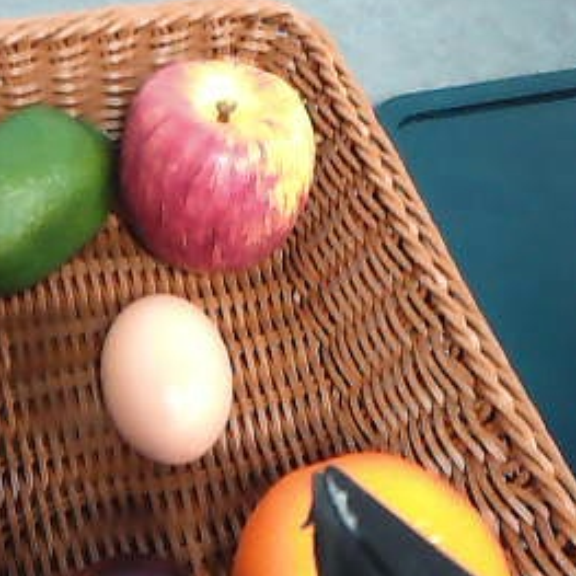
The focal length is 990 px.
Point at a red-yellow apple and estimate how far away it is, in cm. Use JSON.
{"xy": [217, 132], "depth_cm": 33.5}
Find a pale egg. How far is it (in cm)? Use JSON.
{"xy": [165, 366], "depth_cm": 32.0}
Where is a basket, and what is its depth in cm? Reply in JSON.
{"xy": [364, 349], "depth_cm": 35.3}
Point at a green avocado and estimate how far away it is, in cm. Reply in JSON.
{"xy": [22, 196], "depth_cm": 33.6}
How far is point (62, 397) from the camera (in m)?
0.353
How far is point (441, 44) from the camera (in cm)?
48.8
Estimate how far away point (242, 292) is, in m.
0.383
